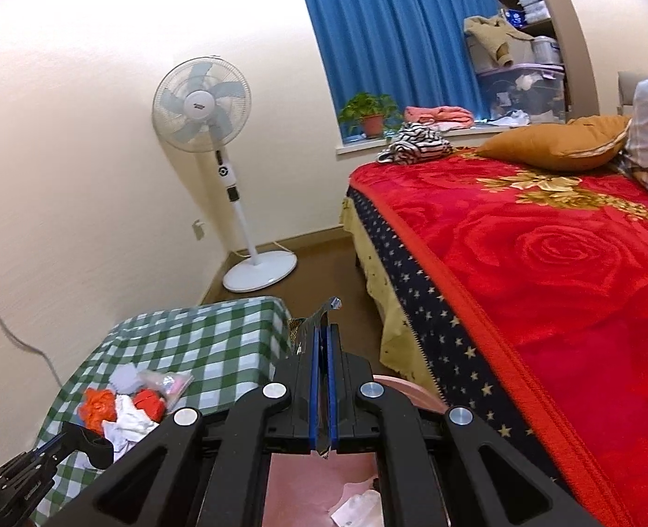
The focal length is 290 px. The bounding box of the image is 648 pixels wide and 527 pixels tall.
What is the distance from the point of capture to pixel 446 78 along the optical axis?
1.75m

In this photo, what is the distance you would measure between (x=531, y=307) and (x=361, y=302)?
2.989 ft

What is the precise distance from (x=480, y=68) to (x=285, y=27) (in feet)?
4.99

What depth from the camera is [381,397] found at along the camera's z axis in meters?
0.07

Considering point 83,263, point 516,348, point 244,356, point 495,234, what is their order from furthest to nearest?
1. point 83,263
2. point 244,356
3. point 495,234
4. point 516,348

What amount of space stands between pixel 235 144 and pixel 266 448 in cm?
152.4

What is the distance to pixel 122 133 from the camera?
75.5cm

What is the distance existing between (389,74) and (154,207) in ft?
6.12

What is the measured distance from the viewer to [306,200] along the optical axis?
1.54 metres

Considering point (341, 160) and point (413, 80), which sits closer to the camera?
point (341, 160)

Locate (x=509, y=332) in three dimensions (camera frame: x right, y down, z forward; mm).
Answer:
(147, 55, 188)

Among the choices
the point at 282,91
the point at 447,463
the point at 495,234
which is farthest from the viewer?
the point at 282,91

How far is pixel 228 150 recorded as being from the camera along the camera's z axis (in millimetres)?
1367

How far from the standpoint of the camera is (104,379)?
0.41 m

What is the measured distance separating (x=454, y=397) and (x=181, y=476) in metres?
0.27

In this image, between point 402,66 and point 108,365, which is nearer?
point 108,365

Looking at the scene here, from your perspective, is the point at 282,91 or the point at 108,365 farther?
the point at 282,91

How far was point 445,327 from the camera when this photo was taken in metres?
0.26

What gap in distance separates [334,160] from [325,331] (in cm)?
145.8

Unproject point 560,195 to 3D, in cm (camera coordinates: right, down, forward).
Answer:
(42.8, -12.5, 37.5)

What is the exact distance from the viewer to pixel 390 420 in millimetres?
65

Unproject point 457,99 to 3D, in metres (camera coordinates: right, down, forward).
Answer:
(1.070, -1.312, 1.830)

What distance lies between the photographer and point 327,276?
1314 mm
